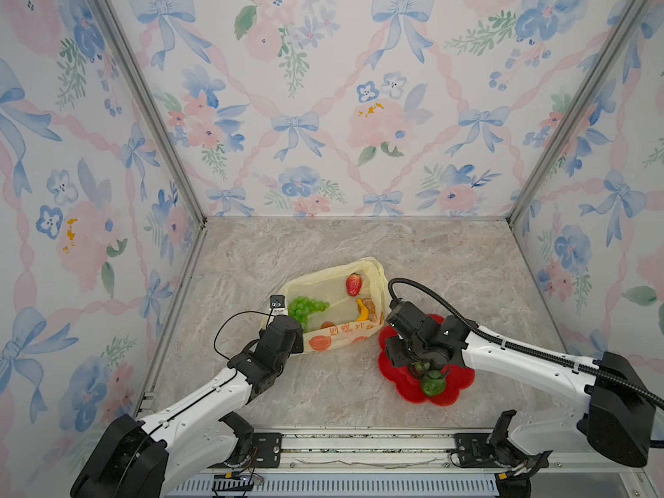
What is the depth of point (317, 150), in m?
1.05
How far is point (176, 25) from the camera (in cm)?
78.3
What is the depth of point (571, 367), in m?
0.46
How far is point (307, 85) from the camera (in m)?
0.90
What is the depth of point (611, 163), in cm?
83.0
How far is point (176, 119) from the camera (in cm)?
95.9
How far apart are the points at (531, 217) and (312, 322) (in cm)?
85.6
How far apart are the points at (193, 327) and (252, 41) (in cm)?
78.5
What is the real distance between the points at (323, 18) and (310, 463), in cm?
104.0
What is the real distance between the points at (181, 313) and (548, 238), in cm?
119.2
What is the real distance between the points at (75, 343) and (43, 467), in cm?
22.0
